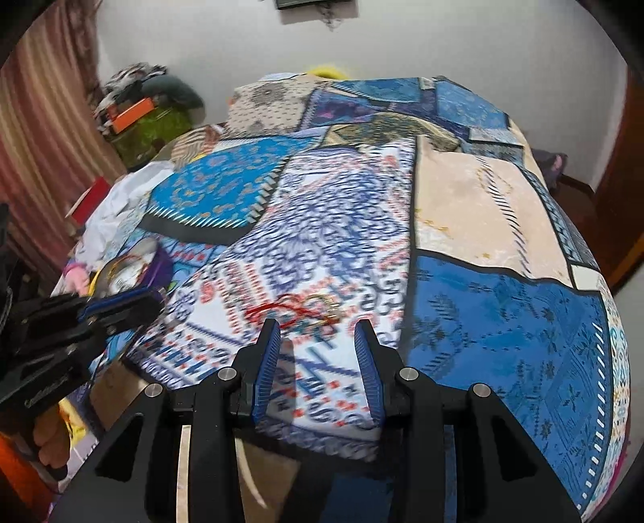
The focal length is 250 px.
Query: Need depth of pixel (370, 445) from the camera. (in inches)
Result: 3.1 inches.
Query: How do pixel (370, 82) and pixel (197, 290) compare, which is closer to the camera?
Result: Pixel (197, 290).
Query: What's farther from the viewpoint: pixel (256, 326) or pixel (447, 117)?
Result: Pixel (447, 117).
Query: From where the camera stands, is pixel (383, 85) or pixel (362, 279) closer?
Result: Pixel (362, 279).
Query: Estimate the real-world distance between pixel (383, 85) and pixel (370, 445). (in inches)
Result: 32.1 inches.
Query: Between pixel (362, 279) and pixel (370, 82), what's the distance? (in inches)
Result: 29.1 inches.
